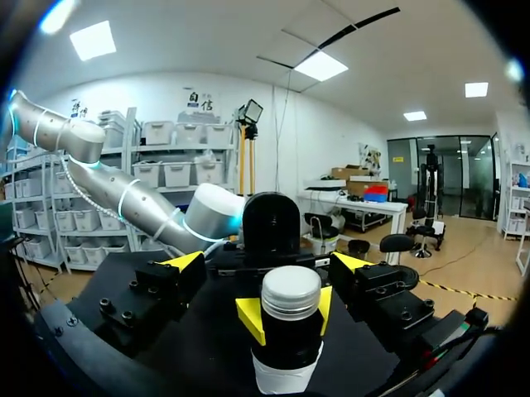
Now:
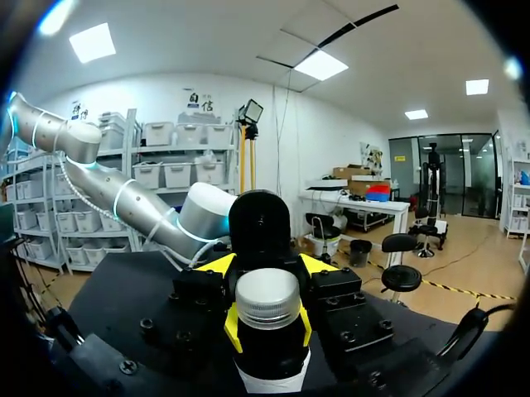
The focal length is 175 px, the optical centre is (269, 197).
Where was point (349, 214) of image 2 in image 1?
[347, 214]
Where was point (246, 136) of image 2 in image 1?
[245, 136]
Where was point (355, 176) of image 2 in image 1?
[354, 177]
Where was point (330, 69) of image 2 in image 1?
[330, 70]
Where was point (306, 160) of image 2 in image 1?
[305, 161]
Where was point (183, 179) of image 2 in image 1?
[182, 178]
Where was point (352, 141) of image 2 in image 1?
[351, 142]
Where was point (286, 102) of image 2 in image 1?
[286, 103]
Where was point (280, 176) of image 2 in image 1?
[278, 176]
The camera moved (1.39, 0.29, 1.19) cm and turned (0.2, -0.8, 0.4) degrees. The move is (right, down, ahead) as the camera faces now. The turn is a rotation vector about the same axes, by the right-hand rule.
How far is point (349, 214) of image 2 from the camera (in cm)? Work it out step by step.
Match in image 1: (347, 214)
Lens distortion: too large to triangulate
Depth by eye ≈ 281.2 cm
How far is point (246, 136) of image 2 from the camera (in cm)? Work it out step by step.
Match in image 1: (245, 136)
Lens distortion: small
Without the rotation = (245, 136) rotated by (-0.2, 0.8, -0.4) degrees = (247, 137)
Disparity in x = 247 - 246 = 1 px, too small to triangulate
Depth by eye ≈ 189.6 cm
